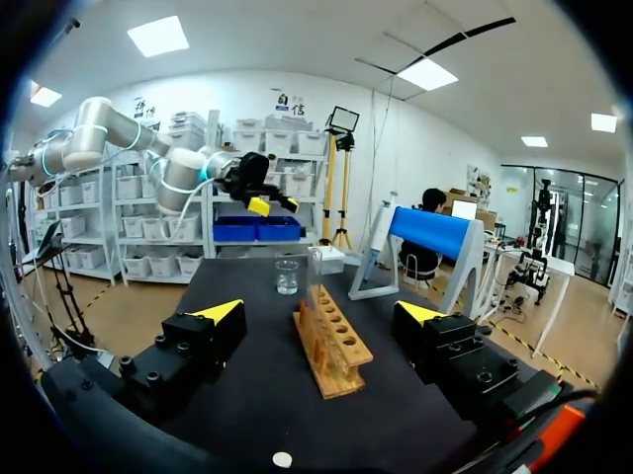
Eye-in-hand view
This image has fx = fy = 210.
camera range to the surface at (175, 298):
1618 mm.
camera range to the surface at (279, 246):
2347 mm.
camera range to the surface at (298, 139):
1935 mm.
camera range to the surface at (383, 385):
263 mm.
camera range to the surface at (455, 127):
3142 mm.
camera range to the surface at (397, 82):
2173 mm.
